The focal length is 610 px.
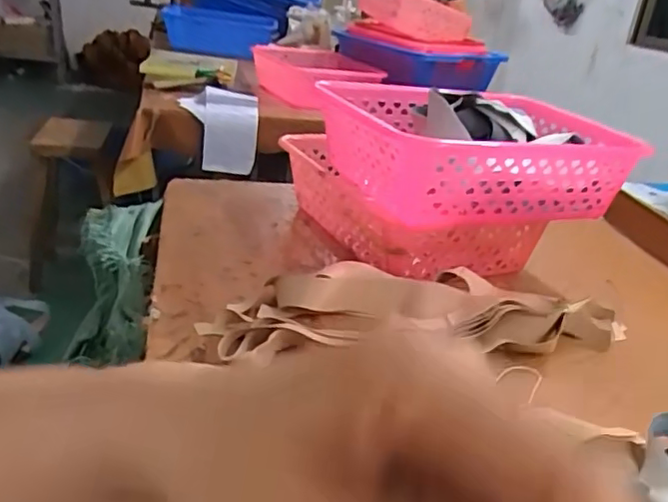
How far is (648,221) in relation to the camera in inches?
42.99

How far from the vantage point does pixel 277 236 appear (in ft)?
3.216

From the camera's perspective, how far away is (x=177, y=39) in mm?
2267

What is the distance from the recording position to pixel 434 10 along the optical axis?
5.651ft

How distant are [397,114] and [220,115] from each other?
771 mm

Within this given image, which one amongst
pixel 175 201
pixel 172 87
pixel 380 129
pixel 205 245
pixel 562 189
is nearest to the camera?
pixel 380 129

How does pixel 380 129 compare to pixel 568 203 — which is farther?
pixel 568 203

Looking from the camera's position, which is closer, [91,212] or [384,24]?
[91,212]

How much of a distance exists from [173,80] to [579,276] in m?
1.209

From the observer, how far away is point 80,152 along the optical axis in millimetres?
1766

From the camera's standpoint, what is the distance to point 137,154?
1.549 m

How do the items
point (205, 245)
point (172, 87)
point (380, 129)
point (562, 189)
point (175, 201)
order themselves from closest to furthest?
1. point (380, 129)
2. point (562, 189)
3. point (205, 245)
4. point (175, 201)
5. point (172, 87)

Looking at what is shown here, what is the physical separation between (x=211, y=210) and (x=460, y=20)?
1.136 meters

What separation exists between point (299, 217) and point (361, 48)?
38.68 inches

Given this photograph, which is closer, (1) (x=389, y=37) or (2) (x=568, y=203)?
(2) (x=568, y=203)

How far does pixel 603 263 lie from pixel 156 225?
77.9 centimetres

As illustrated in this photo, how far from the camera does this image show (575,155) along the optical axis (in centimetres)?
75.2

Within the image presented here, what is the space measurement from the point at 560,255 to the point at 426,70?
93.1cm

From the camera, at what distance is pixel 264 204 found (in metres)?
1.089

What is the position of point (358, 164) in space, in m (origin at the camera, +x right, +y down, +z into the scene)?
(0.035, -0.115, 0.826)

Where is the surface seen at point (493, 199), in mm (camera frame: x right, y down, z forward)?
(204, -66, 760)

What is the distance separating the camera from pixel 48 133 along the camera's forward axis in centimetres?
187.2

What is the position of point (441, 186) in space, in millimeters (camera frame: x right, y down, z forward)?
(131, -77, 728)
